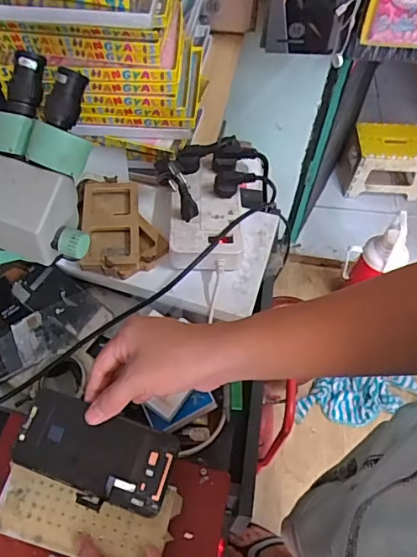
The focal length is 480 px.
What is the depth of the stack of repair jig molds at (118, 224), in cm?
70.0
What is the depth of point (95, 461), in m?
0.431
